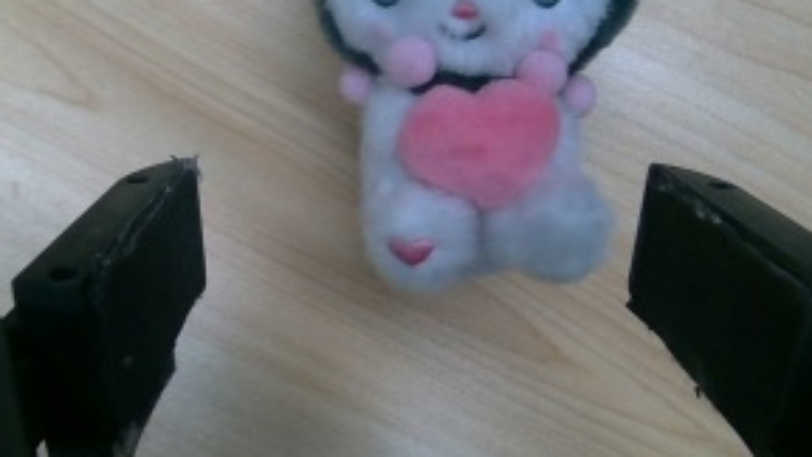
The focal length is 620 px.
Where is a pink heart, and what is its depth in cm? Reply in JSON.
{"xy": [480, 139], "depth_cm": 11.4}
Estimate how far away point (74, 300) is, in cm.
6.4
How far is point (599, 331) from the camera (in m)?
0.175
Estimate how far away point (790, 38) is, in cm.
17.7
